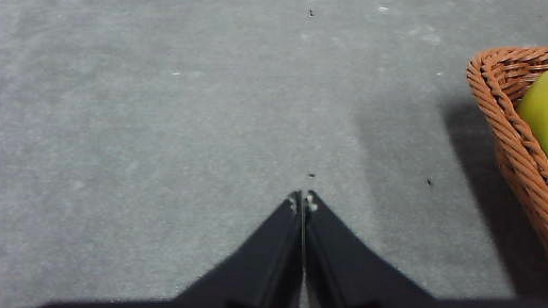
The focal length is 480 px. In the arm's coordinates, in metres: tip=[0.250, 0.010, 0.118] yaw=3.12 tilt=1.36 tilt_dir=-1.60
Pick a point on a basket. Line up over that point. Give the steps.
Basket: pixel (518, 162)
Spot straight below the gripper: below the picture
Error right in the picture: about 0.101 m
Error up in the picture: about 0.081 m
Picture right, in the arm's axes = (cos(yaw), sin(yaw)) = (cos(3.12), sin(3.12)) = (-1.000, 0.022)
Picture up, in the arm's axes = (-sin(yaw), cos(yaw)) = (-0.022, -1.000)
Move = error right * picture right + error up * picture up = 0.101 * (-1.000, 0.022) + 0.081 * (-0.022, -1.000) = (-0.103, -0.079) m
Target = tip + move = (0.250, 0.010) + (-0.103, -0.079) = (0.147, -0.069) m
Length of the move = sqrt((-0.103)^2 + (-0.079)^2) = 0.130 m
Lined up before the move (within 0.02 m)? 0.130 >= 0.02, so no
